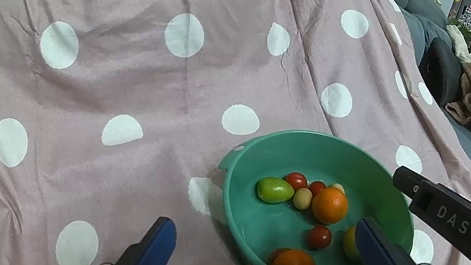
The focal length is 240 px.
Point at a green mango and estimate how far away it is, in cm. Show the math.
Position in the image: (274, 189)
Opposite edges: (256, 190), (293, 190)
Size in the image = 293 - 256 = 37 px
Physical size: about 4.7 cm
Distance = focal length * physical size / size in the image = 240 * 4.7 / 37 = 30.5 cm
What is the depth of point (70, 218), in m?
0.22
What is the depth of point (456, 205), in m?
0.08
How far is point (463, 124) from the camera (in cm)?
76.0
